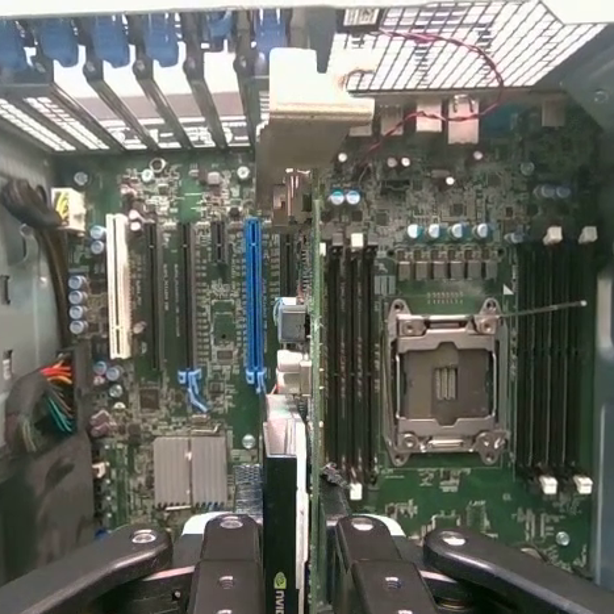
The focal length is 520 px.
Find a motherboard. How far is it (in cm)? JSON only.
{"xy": [217, 330], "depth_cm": 31.9}
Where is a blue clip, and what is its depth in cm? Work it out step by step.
Location: (113, 40)
Edges: (94, 45), (126, 38)
Size in the image = √((126 - 94)² + (45 - 38)²) = 33 px
Physical size ≈ 1.3 cm
Depth = focal length × physical size / size in the image = 520 × 1.3 / 33 = 20.5 cm
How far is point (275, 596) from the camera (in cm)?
11.4
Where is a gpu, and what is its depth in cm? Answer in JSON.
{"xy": [283, 580], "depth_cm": 11.5}
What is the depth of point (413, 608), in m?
0.07
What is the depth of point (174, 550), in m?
0.10
